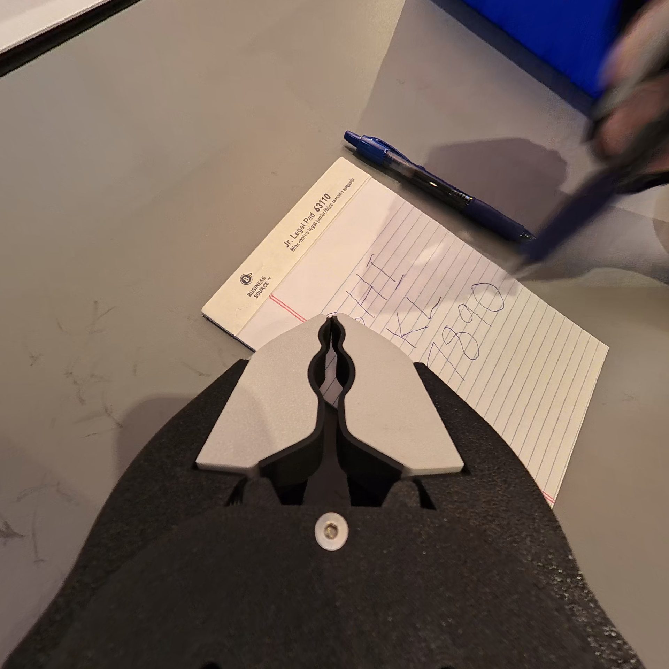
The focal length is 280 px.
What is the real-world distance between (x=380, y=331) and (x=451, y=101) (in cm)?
18.9

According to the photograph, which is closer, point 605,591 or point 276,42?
point 605,591

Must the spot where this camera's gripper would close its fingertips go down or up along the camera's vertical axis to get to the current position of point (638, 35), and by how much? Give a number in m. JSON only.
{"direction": "up", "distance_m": 0.079}

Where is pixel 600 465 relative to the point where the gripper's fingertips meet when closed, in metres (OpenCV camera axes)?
(0.151, 0.082, 0.014)

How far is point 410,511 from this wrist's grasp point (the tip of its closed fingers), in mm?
102

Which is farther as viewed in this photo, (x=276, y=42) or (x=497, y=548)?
(x=276, y=42)

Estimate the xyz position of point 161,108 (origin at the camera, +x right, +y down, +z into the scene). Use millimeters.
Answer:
(-102, -133, 165)

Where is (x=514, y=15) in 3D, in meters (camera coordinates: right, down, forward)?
(0.143, -0.254, 0.223)

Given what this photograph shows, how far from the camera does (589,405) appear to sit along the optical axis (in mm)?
166

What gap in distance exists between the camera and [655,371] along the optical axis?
18.0cm

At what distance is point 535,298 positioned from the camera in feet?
0.580

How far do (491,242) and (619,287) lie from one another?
97 millimetres

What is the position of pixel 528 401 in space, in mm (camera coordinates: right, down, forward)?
(110, 38, 159)

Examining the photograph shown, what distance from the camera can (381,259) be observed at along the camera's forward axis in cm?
16.4

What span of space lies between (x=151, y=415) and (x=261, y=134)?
17.1 cm

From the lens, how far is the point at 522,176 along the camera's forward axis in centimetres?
20.1

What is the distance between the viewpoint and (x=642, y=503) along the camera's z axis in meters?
0.157

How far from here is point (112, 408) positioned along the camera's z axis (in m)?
0.126

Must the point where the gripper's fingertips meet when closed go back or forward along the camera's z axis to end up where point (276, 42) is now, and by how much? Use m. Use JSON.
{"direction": "forward", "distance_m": 0.048}

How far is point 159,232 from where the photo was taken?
0.148 meters

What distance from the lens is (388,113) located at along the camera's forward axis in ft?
0.638

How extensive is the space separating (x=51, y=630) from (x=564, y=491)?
0.203 meters

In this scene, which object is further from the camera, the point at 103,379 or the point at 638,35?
the point at 103,379

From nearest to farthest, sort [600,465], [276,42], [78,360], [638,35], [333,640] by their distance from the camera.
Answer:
[333,640] < [638,35] < [78,360] < [600,465] < [276,42]

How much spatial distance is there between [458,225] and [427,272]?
0.143 ft

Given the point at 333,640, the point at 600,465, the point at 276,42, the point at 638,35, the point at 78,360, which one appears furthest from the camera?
the point at 276,42

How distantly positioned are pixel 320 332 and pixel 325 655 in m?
0.087
